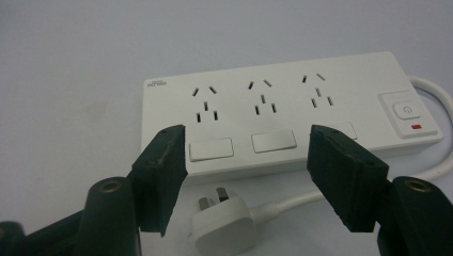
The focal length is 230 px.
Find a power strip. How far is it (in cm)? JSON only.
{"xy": [298, 100], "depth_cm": 17.7}
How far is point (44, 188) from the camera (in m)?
0.174
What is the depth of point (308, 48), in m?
0.234
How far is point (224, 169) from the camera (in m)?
0.154
